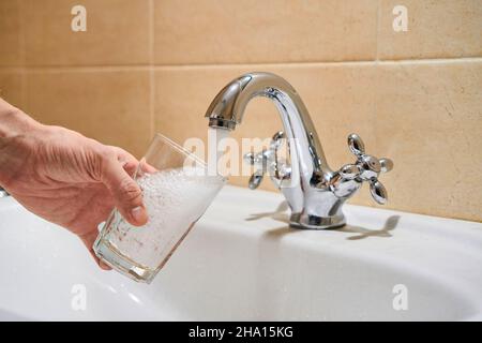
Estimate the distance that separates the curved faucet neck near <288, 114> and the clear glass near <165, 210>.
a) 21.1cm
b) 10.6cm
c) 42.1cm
a
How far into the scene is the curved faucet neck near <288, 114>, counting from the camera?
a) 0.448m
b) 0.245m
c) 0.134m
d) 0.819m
d
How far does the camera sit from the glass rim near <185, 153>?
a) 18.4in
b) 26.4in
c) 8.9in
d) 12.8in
b
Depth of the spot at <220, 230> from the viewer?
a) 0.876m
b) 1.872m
a
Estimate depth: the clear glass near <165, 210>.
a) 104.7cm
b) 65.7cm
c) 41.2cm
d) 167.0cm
b
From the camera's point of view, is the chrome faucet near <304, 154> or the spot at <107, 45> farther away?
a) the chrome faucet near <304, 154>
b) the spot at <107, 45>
b
